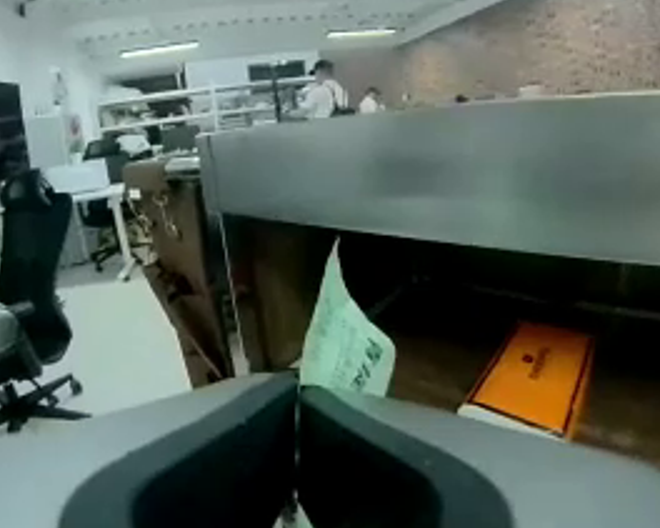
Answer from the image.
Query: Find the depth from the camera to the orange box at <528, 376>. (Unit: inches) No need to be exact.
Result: roughly 13 inches
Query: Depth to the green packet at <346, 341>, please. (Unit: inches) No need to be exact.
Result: roughly 5 inches
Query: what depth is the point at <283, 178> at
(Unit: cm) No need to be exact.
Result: roughly 29 centimetres
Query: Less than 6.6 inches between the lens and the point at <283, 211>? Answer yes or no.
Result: no
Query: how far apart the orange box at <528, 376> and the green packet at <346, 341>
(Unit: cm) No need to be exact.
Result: roughly 27 centimetres
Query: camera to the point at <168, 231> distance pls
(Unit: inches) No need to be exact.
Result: roughly 20 inches
